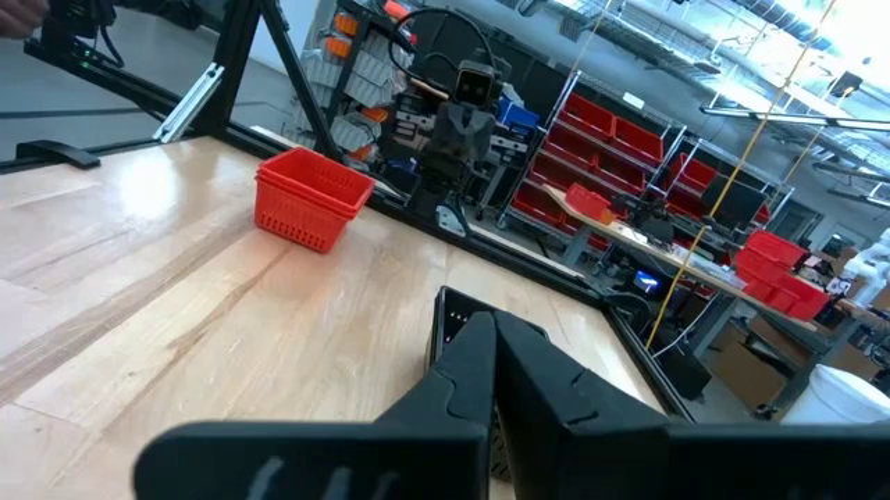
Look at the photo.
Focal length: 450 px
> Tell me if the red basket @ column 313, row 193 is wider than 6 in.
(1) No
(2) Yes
(1)
